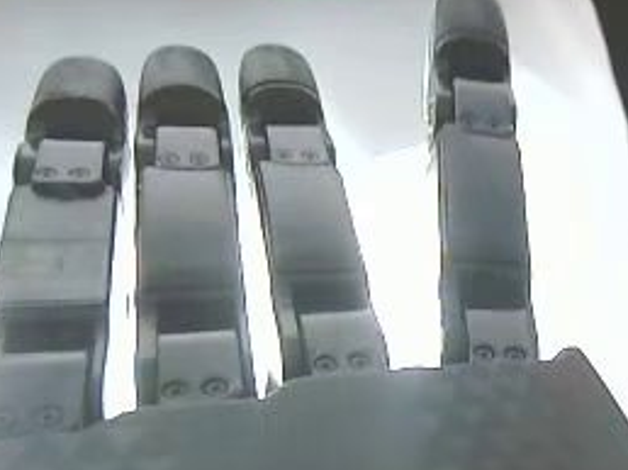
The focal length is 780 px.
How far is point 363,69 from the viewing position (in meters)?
0.461

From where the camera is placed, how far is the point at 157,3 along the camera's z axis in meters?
0.432

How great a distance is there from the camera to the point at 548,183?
50.2 centimetres

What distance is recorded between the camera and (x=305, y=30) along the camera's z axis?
452 mm

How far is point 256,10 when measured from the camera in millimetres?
447

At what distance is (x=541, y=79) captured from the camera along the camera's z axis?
1.665 feet

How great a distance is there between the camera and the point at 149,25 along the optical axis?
1.395ft
